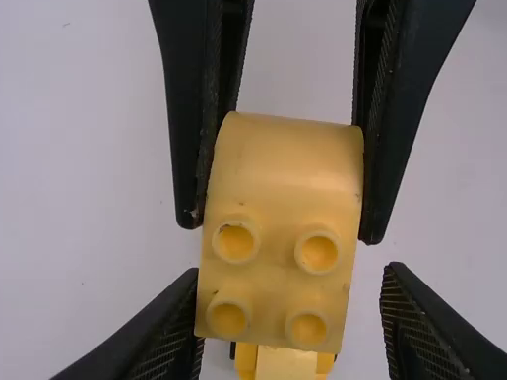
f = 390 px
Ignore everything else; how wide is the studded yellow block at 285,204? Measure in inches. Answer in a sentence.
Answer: The studded yellow block at 285,204 is roughly 1.2 in across.
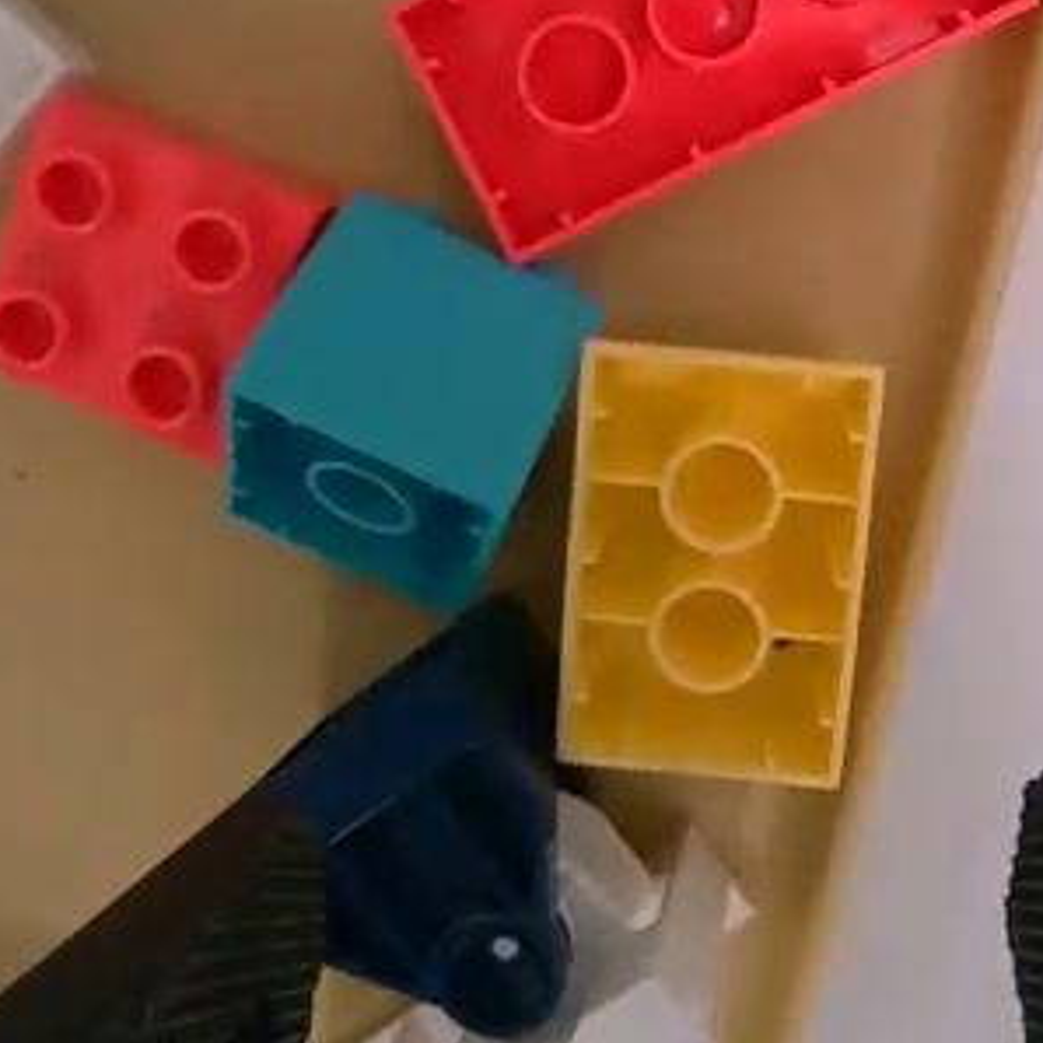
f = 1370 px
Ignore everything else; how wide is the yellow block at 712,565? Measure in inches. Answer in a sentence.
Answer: The yellow block at 712,565 is roughly 1.3 in across.
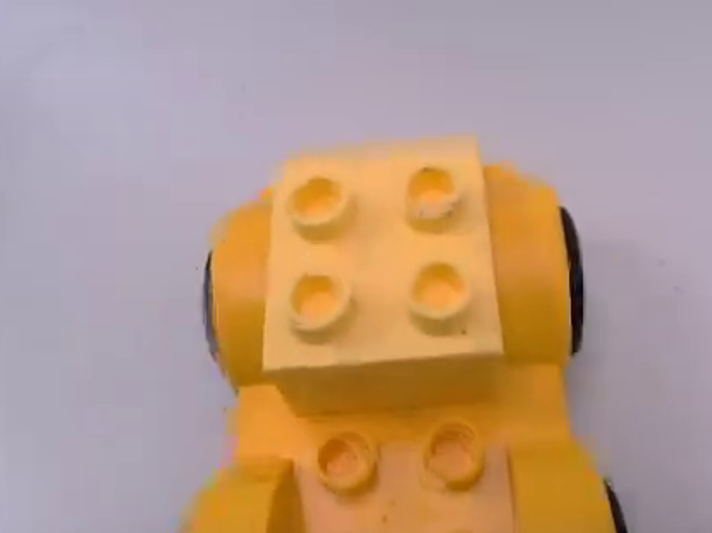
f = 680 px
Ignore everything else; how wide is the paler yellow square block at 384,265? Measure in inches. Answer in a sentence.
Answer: The paler yellow square block at 384,265 is roughly 1.2 in across.
